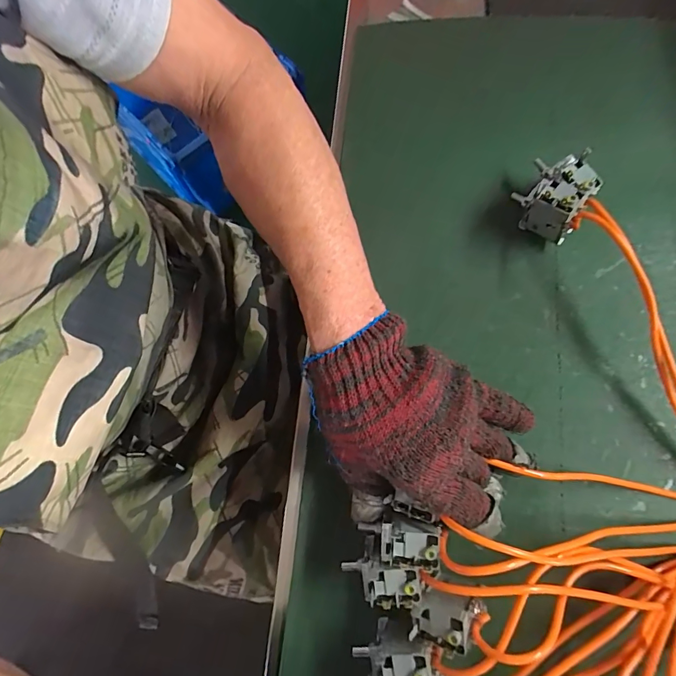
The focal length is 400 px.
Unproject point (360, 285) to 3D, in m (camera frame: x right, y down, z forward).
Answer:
(0.015, -0.035, 0.270)

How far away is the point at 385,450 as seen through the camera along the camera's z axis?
24.6 cm

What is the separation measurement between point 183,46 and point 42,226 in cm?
14.1

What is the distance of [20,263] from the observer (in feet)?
0.513

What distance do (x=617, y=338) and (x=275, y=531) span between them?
0.365 meters

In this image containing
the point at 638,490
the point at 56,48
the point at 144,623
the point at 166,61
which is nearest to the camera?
the point at 56,48

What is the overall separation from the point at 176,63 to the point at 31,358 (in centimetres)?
18.1

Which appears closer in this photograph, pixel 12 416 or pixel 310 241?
pixel 12 416

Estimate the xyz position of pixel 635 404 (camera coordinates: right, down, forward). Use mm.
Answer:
(243, 55, 327)

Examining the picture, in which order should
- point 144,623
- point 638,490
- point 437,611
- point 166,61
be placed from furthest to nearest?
point 144,623 → point 638,490 → point 437,611 → point 166,61

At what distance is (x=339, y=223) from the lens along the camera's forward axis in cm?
27.1

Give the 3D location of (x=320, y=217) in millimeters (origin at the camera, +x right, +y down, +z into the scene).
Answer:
(-12, -79, 263)

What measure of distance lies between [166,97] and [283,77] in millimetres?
77

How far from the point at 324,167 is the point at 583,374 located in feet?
0.883

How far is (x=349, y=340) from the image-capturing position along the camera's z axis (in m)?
0.254

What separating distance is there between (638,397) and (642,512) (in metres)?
0.090

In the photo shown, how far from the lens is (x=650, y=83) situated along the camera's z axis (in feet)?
1.634

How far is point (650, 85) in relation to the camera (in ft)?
1.635

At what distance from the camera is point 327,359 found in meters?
0.251

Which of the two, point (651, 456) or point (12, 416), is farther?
point (651, 456)

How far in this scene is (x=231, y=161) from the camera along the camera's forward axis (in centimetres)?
27.7

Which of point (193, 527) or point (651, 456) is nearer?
point (651, 456)

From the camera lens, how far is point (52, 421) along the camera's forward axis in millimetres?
213
